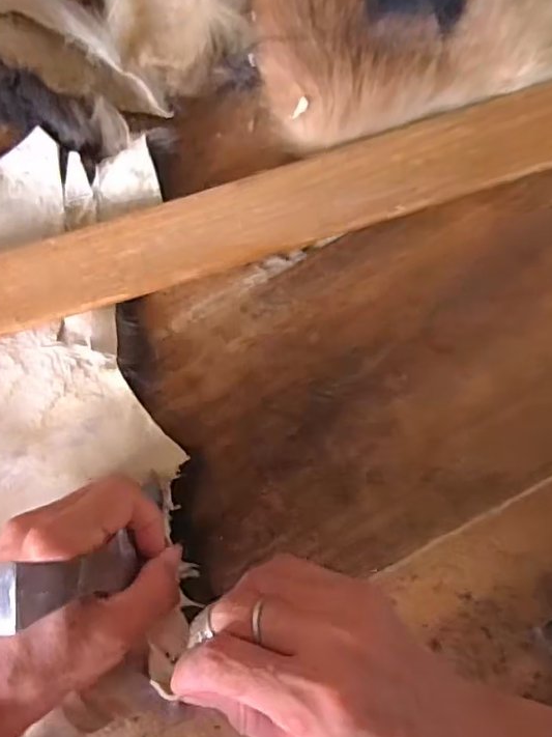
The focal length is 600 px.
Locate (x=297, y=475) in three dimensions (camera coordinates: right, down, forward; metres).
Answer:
(0.010, 0.061, 0.342)

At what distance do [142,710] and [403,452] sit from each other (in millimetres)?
205

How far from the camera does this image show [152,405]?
1.117ft

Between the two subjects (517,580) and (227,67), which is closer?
(517,580)

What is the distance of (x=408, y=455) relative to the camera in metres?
0.344

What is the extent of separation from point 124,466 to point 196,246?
131 millimetres

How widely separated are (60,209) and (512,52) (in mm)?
264

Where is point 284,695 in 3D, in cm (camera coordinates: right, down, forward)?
(0.2, 11.6, 21.0)

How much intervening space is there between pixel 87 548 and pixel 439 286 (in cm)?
23.8

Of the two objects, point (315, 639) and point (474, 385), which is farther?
point (474, 385)

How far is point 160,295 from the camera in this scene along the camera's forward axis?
0.355 metres

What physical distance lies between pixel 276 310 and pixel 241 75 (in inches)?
5.57

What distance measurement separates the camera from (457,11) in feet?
1.165

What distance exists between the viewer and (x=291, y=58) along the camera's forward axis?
0.348 metres

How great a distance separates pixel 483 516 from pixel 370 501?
58 millimetres

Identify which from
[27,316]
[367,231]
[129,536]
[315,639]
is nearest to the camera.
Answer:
[315,639]

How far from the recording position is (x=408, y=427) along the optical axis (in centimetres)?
34.6

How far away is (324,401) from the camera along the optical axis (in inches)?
13.73

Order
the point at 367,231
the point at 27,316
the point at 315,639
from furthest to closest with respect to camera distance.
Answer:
the point at 367,231 > the point at 27,316 > the point at 315,639

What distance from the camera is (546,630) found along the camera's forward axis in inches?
12.95

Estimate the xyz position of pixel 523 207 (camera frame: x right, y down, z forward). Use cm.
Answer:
(13.3, -8.7, 36.6)

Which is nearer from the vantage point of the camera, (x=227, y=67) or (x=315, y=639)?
(x=315, y=639)

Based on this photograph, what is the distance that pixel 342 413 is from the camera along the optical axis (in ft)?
1.142
